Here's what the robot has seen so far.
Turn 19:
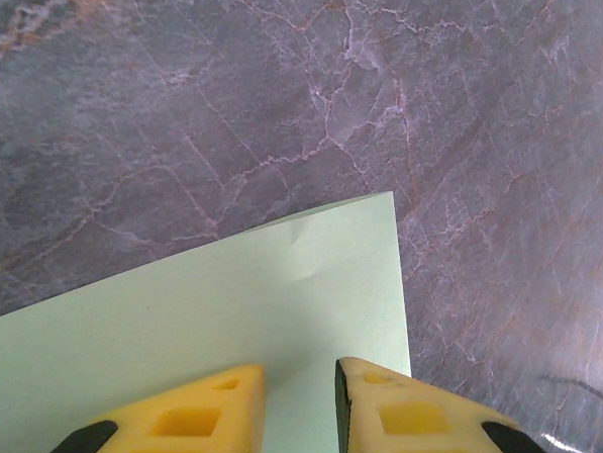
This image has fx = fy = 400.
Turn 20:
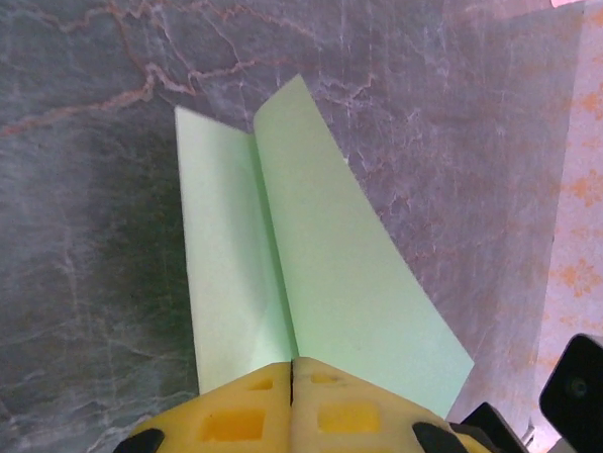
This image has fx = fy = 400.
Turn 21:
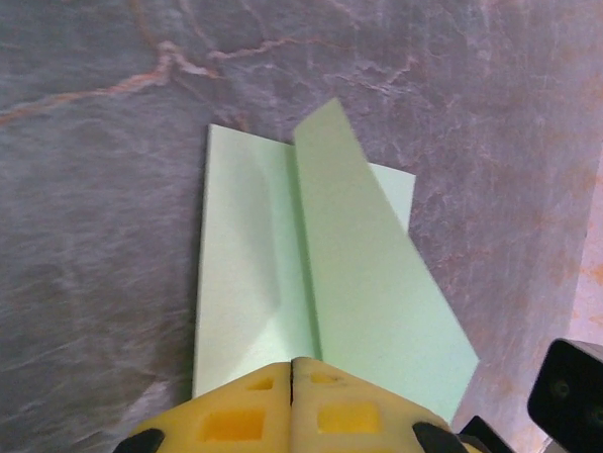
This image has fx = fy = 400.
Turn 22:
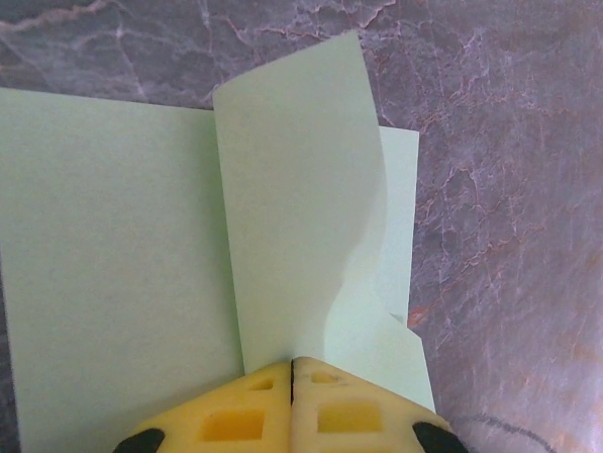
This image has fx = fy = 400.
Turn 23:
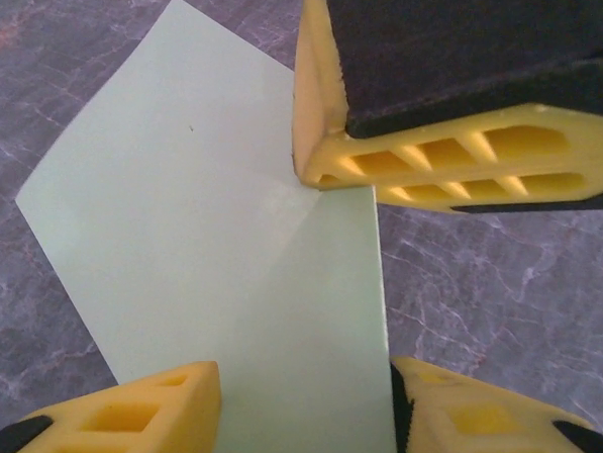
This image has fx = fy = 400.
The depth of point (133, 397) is 0.074 m.
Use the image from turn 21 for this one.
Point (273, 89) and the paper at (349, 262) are 0.051 m apart.
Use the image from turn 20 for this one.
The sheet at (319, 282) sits 0.103 m from the camera.
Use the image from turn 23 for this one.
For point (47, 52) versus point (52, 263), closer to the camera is point (52, 263).
